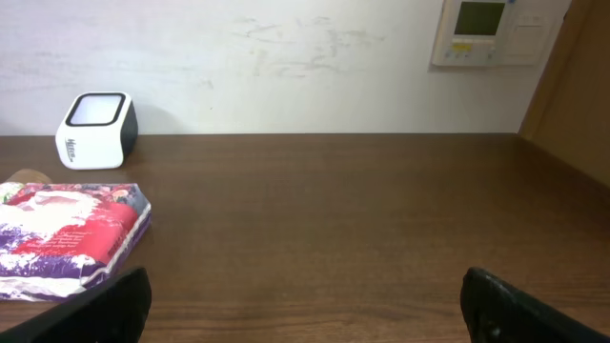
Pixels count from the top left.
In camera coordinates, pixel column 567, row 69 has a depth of 590mm.
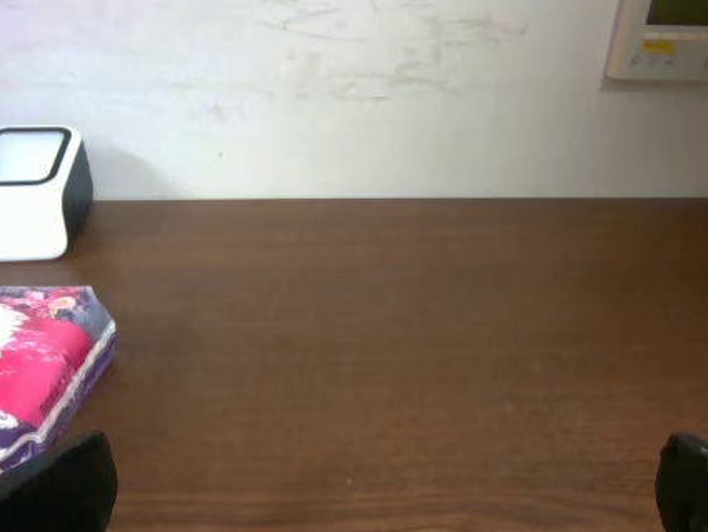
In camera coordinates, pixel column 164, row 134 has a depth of 584mm.
